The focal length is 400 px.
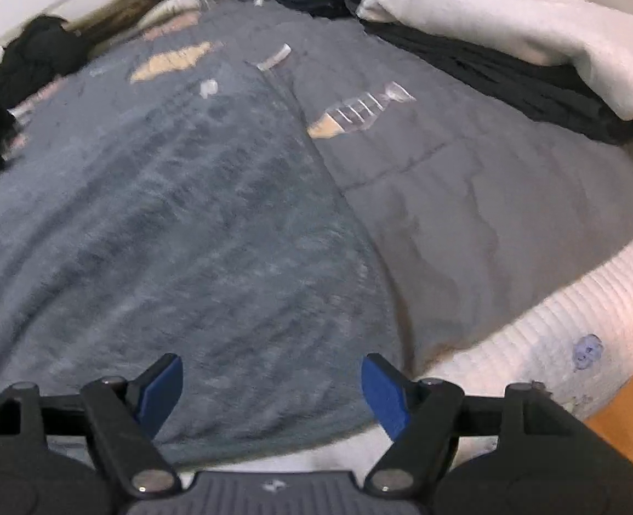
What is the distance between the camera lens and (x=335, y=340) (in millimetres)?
242

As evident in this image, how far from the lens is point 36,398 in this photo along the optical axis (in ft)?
0.229

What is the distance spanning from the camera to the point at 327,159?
38.0cm

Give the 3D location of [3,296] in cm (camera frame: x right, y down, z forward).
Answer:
(-32.0, 4.0, 32.7)

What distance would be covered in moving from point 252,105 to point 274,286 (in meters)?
0.312

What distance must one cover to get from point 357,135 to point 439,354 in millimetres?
239

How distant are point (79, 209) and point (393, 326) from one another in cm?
36.8

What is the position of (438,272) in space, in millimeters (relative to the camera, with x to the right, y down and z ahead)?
(83, 10, 269)

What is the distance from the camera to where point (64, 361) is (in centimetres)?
25.2

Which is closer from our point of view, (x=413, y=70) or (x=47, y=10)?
(x=413, y=70)

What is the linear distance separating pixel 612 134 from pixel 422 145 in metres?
0.194

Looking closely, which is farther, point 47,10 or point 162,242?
point 47,10

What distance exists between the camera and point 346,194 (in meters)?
0.336

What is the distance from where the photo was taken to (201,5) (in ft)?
4.426

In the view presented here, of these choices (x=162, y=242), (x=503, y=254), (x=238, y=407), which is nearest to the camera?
(x=238, y=407)

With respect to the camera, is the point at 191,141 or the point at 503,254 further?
the point at 191,141

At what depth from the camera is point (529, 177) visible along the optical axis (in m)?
0.298

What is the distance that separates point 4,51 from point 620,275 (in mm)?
2055

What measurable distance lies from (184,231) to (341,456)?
21.8 cm

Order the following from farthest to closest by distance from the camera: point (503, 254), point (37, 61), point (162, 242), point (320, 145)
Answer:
point (37, 61) > point (320, 145) > point (162, 242) > point (503, 254)

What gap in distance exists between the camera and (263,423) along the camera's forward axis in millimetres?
223

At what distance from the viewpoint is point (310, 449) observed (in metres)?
0.222

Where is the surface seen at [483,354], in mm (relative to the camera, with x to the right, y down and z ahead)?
(109, 62, 243)
